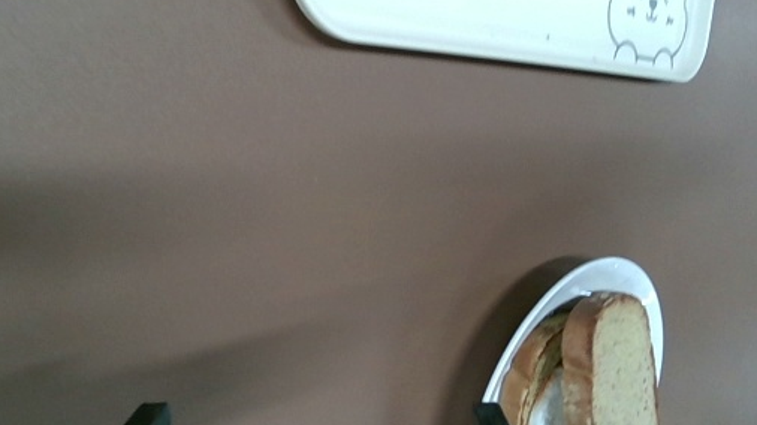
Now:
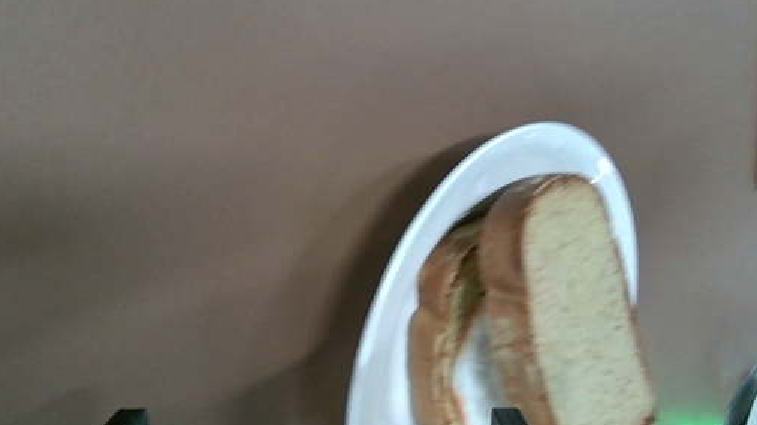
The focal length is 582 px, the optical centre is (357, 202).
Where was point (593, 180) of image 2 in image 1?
[642, 301]
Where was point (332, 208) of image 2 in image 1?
[474, 293]
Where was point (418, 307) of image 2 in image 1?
[511, 369]
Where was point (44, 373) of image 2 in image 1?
[320, 367]
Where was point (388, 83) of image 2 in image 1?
[518, 217]
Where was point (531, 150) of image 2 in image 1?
[603, 274]
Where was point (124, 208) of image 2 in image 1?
[376, 279]
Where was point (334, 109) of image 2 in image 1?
[487, 231]
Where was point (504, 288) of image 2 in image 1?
[577, 364]
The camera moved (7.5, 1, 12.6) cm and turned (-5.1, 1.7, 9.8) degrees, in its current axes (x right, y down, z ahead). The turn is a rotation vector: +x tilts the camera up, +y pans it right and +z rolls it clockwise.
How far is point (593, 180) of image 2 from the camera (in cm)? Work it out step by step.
Match in image 1: (642, 301)
Lens distortion: small
With the camera's turn undone = (642, 301) rotated by (5.1, -1.7, -9.8) degrees = (627, 200)
Parallax in x = 627 − 593 = 34 px
Pixels from centre = 627 − 357 = 270 px
Depth = (focal length × move right − pixels from centre × move ahead) / parallax = (582 × 7.5 − 270 × 12.6) / 34 = (4365 − 3402) / 34 = 963 / 34 = 28.3 cm
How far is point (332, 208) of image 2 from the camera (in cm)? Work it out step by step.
Match in image 1: (474, 293)
Lens distortion: small
With the camera's turn undone = (474, 293) rotated by (5.1, -1.7, -9.8) degrees = (464, 221)
Parallax in x = 464 − 332 = 132 px
Pixels from centre = 464 − 357 = 107 px
Depth = (focal length × move right − pixels from centre × move ahead) / parallax = (582 × 7.5 − 107 × 12.6) / 132 = (4365 − 1348.2) / 132 = 3016.8 / 132 = 22.9 cm
